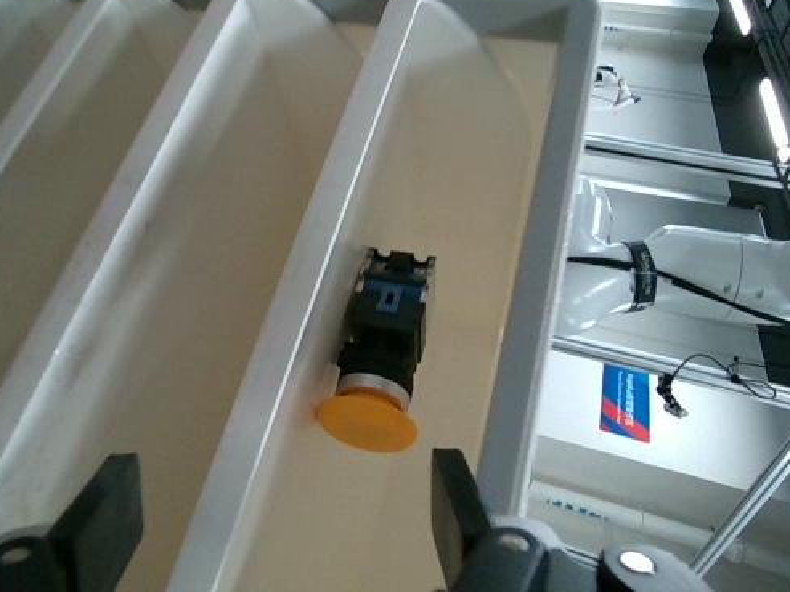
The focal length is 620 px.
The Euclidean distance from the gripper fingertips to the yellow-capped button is 0.066 m.
